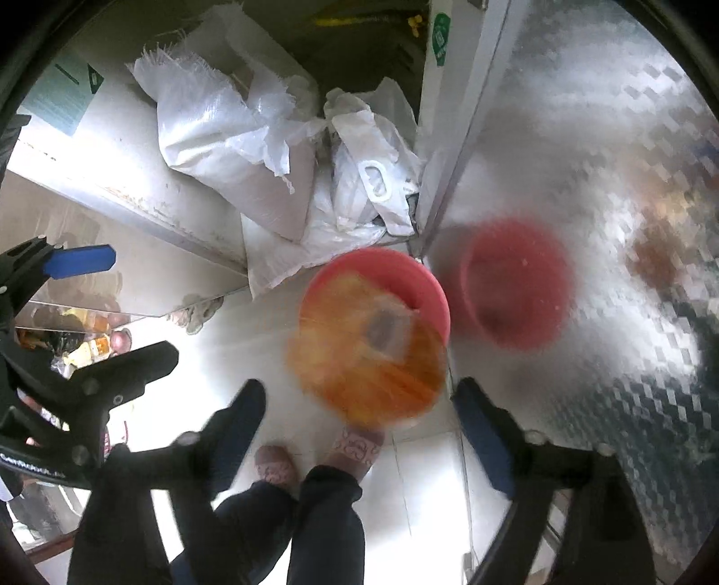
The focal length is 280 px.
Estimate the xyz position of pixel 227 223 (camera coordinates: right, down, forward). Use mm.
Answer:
(-220, -134, 403)

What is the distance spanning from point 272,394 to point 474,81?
2.095ft

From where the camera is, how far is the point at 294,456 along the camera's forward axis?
0.584 meters

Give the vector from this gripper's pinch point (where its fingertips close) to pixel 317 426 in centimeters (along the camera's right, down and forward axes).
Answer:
(-9.9, 24.4, 45.7)

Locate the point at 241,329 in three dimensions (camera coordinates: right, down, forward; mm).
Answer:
(-269, 56, 584)

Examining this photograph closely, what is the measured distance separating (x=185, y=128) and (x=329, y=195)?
0.889 ft

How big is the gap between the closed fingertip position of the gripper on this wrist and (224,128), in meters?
0.261

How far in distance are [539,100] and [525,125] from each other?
21 millimetres

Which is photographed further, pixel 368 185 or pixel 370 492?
pixel 370 492

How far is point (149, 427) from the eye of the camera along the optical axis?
1.863ft

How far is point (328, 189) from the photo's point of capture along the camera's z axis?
0.426m

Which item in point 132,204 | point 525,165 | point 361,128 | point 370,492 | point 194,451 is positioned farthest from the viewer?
point 370,492

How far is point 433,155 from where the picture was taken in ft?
0.788

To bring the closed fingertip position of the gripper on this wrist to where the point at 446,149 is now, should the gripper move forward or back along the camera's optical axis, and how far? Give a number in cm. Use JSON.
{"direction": "forward", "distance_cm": 6.9}

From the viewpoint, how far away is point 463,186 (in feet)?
0.710

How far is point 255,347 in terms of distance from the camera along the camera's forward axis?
0.586 m

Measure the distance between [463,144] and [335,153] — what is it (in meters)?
0.252

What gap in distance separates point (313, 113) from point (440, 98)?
155 mm

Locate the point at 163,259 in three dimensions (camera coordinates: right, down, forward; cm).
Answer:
(-26.2, -6.0, 29.6)

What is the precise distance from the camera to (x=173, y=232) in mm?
267

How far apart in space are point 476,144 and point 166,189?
328mm

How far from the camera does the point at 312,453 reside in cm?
58.6

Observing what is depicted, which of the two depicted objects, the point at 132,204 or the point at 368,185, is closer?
the point at 132,204

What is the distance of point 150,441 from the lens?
0.566m

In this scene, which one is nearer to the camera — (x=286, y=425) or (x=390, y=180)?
(x=390, y=180)

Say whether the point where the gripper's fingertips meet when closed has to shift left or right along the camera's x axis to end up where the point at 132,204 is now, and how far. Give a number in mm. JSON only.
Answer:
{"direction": "left", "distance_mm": 228}

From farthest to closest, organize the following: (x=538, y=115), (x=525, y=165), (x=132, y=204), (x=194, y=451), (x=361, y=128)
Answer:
(x=361, y=128), (x=132, y=204), (x=525, y=165), (x=538, y=115), (x=194, y=451)
